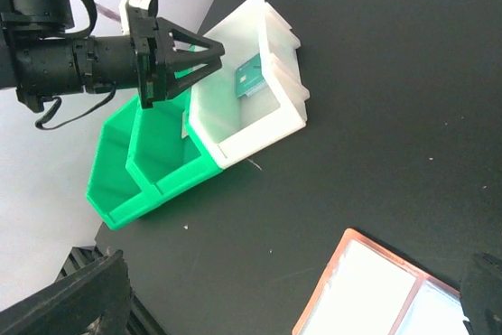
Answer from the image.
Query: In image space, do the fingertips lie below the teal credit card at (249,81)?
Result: Yes
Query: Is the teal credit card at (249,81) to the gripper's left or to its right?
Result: Left
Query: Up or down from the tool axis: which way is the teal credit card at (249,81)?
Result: Down
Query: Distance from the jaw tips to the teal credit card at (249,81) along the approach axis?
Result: 39.7 cm
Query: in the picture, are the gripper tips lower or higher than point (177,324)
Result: Higher
